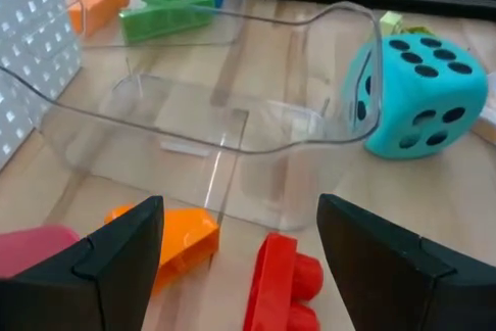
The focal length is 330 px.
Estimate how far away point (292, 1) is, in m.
0.513
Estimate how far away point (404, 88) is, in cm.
24.6
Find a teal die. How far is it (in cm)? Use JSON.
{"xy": [433, 75], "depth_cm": 24.7}
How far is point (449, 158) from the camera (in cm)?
29.4
